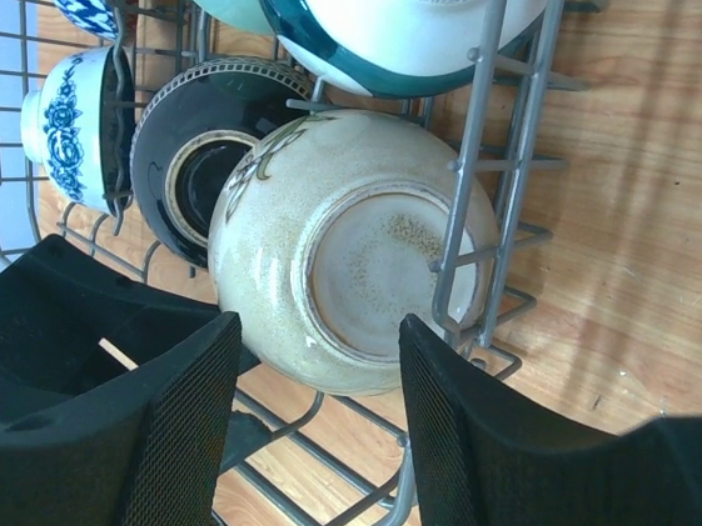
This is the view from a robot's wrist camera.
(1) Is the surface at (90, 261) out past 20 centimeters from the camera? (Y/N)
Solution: Y
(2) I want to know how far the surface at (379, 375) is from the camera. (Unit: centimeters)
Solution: 18.6 centimeters
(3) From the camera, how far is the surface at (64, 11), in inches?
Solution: 13.0 inches
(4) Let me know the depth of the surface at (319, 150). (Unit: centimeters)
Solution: 17.7 centimeters
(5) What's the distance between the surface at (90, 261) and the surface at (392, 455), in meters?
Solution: 0.186 meters
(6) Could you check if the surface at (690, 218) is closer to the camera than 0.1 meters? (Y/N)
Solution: N
